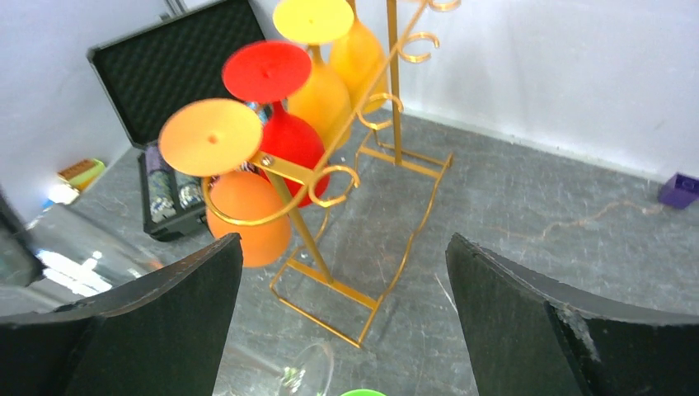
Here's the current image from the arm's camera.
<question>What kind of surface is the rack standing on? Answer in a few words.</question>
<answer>A grey, speckled surface</answer>
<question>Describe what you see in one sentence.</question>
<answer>Between two dark gripper fingers, a gold wire rack holds orange, red and yellow stemmed glasses upside down, with an open black case behind it and a white wall in the background.</answer>
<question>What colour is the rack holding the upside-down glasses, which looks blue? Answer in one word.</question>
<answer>Gold</answer>
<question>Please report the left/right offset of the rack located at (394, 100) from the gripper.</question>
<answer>Best guess: 6.3 centimeters to the right.</answer>
